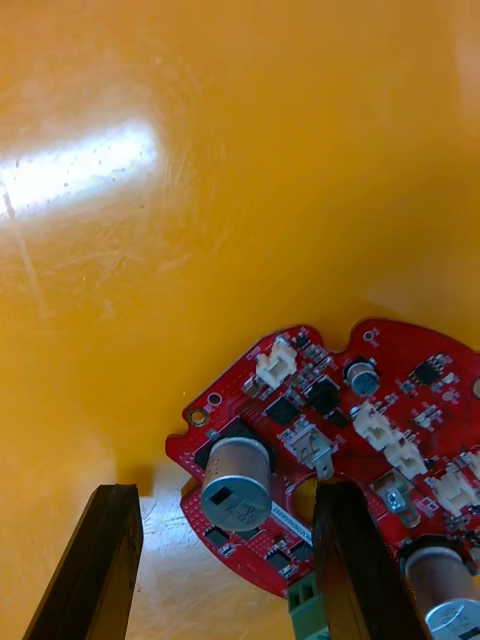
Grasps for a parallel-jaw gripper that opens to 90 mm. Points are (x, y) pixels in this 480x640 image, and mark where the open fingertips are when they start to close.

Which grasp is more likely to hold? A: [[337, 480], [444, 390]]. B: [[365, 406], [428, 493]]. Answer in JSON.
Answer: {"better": "A", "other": "blocked"}

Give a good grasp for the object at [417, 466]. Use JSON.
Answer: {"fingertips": [[341, 470], [435, 401]]}

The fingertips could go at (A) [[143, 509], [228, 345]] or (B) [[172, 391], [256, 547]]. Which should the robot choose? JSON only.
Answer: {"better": "B", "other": "slips"}

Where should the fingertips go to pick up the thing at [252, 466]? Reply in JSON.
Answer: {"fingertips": [[164, 459], [316, 473]]}

